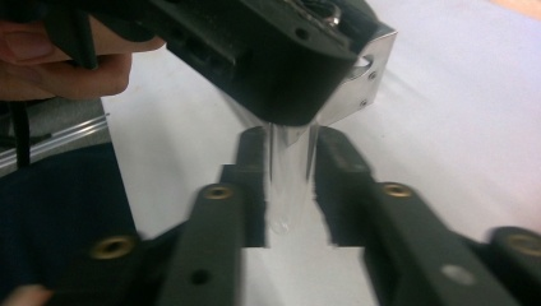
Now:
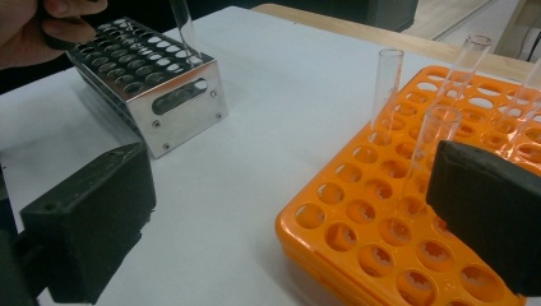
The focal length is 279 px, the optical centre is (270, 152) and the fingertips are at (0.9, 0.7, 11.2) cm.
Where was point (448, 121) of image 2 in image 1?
out of view
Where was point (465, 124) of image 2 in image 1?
out of view
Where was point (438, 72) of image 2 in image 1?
out of view
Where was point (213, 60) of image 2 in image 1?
[393, 33]
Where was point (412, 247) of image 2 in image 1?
out of view
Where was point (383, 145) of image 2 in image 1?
out of view
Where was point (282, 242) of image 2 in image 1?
out of view
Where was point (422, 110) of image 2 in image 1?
out of view
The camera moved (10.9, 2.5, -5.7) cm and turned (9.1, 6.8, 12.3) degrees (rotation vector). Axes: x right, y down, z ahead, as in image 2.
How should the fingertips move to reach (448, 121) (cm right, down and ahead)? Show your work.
Same point in image 1: out of view, so can't triangulate
Estimated depth ~ 12.7 cm
Right of the camera = (x - centre x) * depth / focal length = (448 - 270) * 12.7 / 279 = 8.1 cm
Down from the camera = (y - centre y) * depth / focal length = (121 - 152) * 12.7 / 279 = -1.4 cm
Offset = (right, down, depth) - fingertips = (8.1, -1.4, 12.7) - (0.9, 0.7, 11.2) = (7.2, -2.1, 1.5) cm
Between the fingers? no
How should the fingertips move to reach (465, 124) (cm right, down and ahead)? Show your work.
Same point in image 1: out of view, so can't triangulate
Estimated depth ~ 21.7 cm
Right of the camera ~ 15.4 cm
Down from the camera ~ -2.2 cm
Offset = (right, down, depth) - fingertips = (15.4, -2.2, 21.7) - (0.9, 0.7, 11.2) = (14.5, -2.9, 10.5) cm
Between the fingers? no
